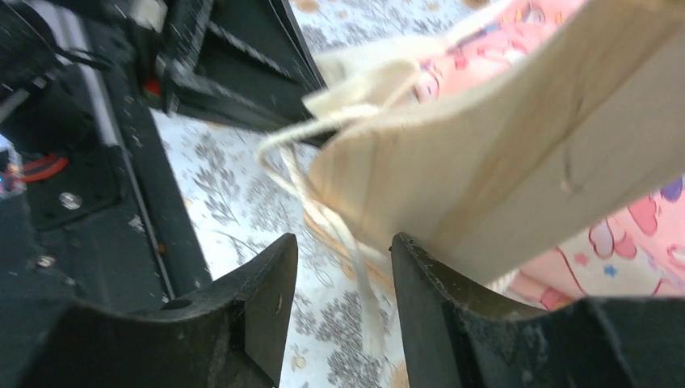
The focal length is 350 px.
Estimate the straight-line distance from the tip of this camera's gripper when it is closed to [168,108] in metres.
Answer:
0.10

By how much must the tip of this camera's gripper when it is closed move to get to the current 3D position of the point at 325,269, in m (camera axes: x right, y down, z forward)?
(-0.017, 0.044, 0.154)

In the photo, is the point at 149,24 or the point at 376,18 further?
the point at 376,18

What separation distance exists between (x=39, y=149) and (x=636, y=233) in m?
0.44

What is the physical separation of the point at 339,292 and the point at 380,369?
2.66 inches

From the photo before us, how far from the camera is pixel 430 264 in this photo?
0.10 m

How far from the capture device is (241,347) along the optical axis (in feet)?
0.24

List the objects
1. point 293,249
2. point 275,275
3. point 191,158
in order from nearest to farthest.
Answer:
1. point 275,275
2. point 293,249
3. point 191,158

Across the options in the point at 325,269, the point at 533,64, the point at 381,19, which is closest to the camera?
the point at 533,64

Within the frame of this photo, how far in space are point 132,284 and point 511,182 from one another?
0.30 meters

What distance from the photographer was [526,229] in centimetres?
9.4

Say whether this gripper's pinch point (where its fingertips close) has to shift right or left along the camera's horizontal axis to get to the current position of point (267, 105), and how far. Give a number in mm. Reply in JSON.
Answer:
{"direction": "left", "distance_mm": 32}

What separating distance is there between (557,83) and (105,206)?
0.36 metres

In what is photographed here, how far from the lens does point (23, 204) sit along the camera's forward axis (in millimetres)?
309

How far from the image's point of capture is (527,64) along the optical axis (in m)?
0.07

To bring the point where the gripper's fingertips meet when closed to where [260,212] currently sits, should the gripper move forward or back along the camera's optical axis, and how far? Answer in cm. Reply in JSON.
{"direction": "forward", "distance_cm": 17.5}

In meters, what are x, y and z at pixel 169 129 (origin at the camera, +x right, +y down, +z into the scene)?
(-0.185, -0.071, 0.364)

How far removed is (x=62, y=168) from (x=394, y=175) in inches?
13.87

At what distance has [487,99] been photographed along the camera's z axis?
7.6cm

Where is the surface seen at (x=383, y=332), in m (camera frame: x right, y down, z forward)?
(0.030, 0.108, 0.279)

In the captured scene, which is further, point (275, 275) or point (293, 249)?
point (293, 249)

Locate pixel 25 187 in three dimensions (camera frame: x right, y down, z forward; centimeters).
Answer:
(-29.3, -0.9, 31.5)

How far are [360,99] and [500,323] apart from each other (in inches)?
4.40

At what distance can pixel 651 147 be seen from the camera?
61 mm

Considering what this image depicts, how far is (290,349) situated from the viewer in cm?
27.2

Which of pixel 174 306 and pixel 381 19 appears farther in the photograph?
pixel 381 19

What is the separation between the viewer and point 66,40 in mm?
409
